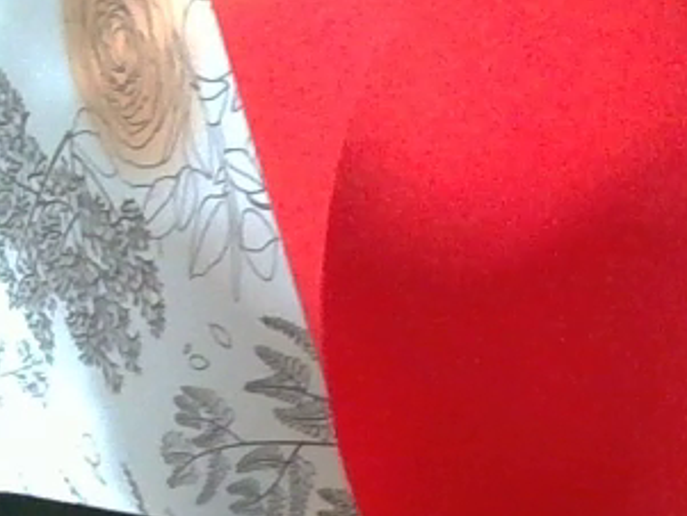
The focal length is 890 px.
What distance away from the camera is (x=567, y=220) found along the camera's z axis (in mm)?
73

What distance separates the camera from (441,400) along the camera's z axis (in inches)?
3.15

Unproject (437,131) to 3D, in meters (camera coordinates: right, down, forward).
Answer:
(0.008, -0.011, 0.077)

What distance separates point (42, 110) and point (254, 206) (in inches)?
2.71

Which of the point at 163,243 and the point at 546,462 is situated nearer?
the point at 546,462

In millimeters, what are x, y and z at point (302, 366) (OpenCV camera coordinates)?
(-5, 15, 123)

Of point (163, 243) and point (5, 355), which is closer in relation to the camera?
point (163, 243)

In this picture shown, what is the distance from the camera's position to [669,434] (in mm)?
73

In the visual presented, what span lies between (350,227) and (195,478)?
0.092m

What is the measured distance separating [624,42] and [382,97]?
2.2cm

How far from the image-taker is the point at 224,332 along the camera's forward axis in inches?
5.42

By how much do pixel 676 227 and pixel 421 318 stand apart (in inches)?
0.93

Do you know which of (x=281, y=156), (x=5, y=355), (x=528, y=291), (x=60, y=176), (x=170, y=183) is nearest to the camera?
(x=528, y=291)

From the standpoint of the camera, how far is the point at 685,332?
0.070 metres

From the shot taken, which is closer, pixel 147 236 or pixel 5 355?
pixel 147 236

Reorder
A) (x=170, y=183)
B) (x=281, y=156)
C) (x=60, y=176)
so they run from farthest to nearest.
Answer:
(x=60, y=176)
(x=170, y=183)
(x=281, y=156)

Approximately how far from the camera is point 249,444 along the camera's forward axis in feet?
0.457

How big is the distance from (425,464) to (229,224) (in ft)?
0.196

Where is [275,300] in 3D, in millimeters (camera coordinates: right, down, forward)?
(-9, 6, 124)

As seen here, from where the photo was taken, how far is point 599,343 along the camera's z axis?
7.4cm

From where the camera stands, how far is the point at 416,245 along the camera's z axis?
0.079m

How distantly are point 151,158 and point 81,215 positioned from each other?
0.108ft

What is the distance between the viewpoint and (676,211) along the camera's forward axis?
68 mm
